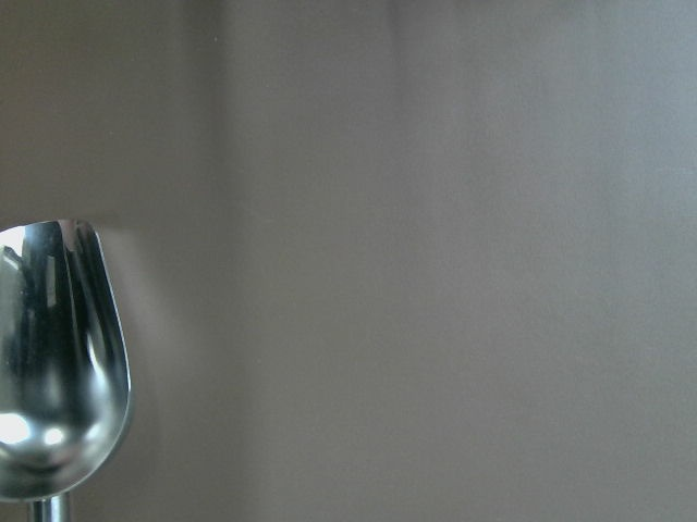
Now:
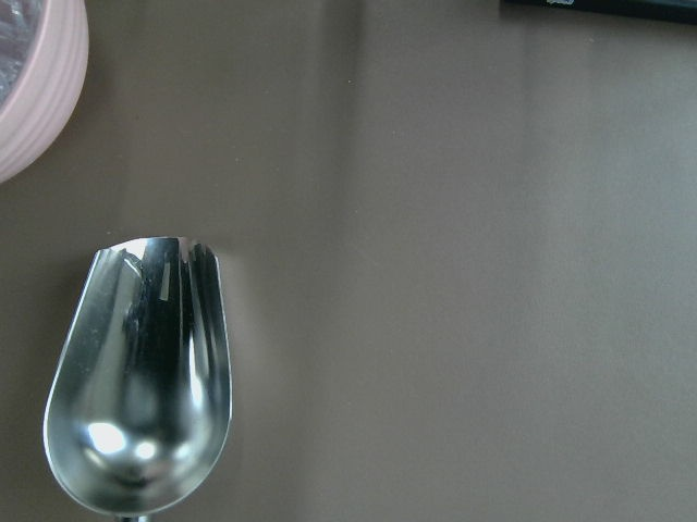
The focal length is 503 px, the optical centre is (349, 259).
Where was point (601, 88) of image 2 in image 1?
[468, 18]
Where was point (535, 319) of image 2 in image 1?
[429, 254]
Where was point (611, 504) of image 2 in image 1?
[522, 419]
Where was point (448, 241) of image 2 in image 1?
[336, 190]
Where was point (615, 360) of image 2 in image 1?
[510, 283]
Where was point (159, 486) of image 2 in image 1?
[72, 468]
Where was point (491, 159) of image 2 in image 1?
[368, 102]
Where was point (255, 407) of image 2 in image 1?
[166, 379]
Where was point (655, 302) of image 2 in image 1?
[541, 223]
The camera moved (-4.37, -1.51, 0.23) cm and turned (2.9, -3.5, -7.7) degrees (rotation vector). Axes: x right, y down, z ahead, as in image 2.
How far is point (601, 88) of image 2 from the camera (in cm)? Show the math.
Match in image 1: (468, 18)
Lens distortion: small
With the camera's turn undone = (468, 18) rotated by (-2.9, 3.5, 7.7) degrees = (528, 64)
Parallax in x = 528 - 601 = -73 px
Pixels from centre = 528 - 349 = 179 px
Depth = (focal length * move right - pixels from centre * move ahead) / parallax = (503 * (-4.37) - 179 * 0.23) / (-73) = (-2198.11 - 41.17) / (-73) = -2239.28 / (-73) = 30.7 cm
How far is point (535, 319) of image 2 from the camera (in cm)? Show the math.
Match in image 1: (429, 254)
Lens distortion: small
With the camera's turn undone = (429, 254) rotated by (-2.9, 3.5, 7.7) degrees = (459, 292)
Parallax in x = 459 - 535 = -76 px
Pixels from centre = 459 - 349 = 110 px
Depth = (focal length * move right - pixels from centre * move ahead) / parallax = (503 * (-4.37) - 110 * 0.23) / (-76) = (-2198.11 - 25.3) / (-76) = -2223.41 / (-76) = 29.3 cm
